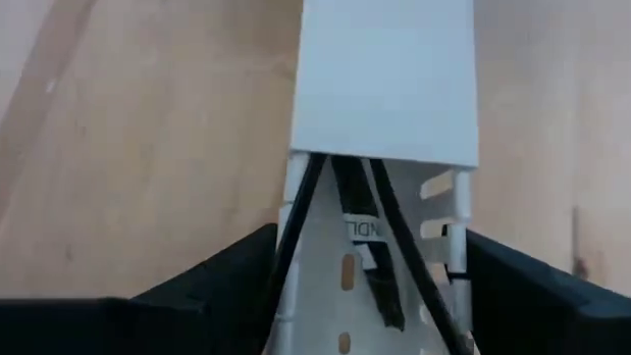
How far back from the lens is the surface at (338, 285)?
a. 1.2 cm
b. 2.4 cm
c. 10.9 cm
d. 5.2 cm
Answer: c
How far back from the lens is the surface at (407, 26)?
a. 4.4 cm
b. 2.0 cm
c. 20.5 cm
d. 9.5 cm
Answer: d
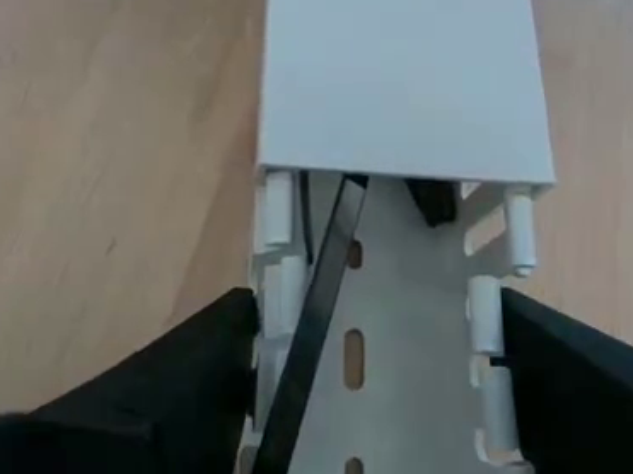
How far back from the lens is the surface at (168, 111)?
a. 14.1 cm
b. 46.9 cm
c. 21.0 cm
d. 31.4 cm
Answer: a
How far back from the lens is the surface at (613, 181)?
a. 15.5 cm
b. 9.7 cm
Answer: a
